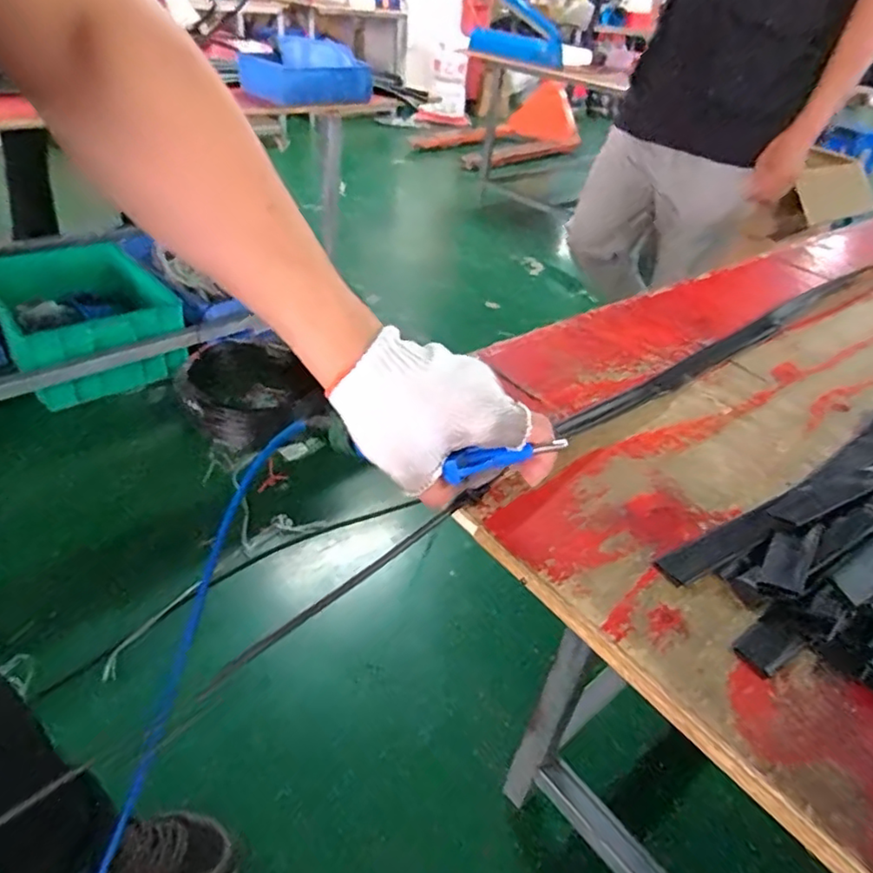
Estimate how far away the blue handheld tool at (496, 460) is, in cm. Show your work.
Edge pixels: (441, 479), (566, 439)
Real size across the view ~ 8.3 cm
Size in the image = sqrt((566 - 441)**2 + (479 - 439)**2) = 131 px
Focal length ~ 610 px
Depth = focal length * real size / size in the image = 610 * 8.3 / 131 = 38.6 cm
